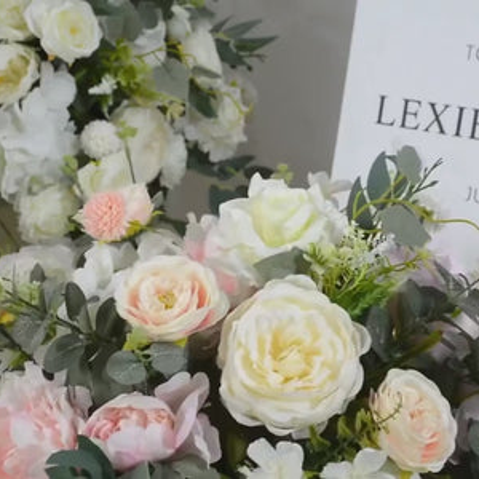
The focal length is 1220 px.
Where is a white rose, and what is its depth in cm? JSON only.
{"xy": [289, 358], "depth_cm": 86.3}
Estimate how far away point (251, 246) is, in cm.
92.8
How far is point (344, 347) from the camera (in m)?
0.870
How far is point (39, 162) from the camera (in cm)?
127.4
